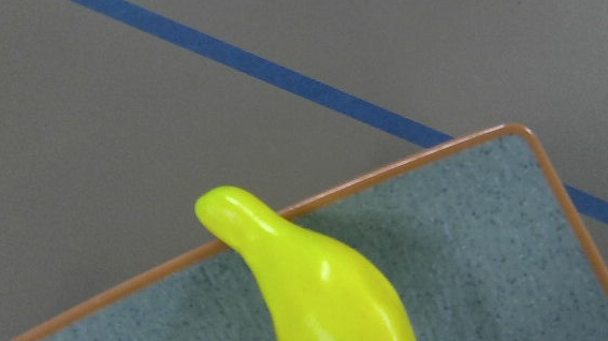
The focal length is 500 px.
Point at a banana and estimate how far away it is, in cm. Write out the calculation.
Position in the image: (339, 316)
Edge pixels: (275, 328), (381, 273)
Apparent size = sqrt((381 - 275)**2 + (328 - 273)**2) = 119 px
Actual size ~ 3.5 cm
Distance = focal length * actual size / apparent size = 500 * 3.5 / 119 = 14.7 cm
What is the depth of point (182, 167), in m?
0.220
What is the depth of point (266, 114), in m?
0.226
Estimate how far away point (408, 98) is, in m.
0.232
